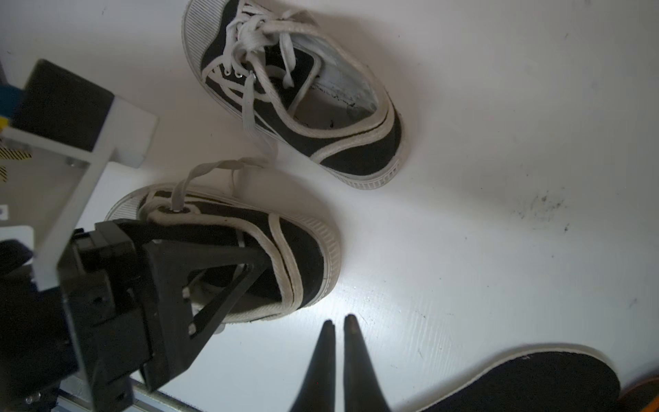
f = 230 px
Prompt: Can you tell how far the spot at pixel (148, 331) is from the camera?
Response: 5.0 in.

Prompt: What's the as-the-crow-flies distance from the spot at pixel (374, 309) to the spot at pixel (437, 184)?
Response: 5.1 in.

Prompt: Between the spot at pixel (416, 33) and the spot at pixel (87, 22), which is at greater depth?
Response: The spot at pixel (87, 22).

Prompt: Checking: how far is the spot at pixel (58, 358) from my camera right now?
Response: 4.3 in.

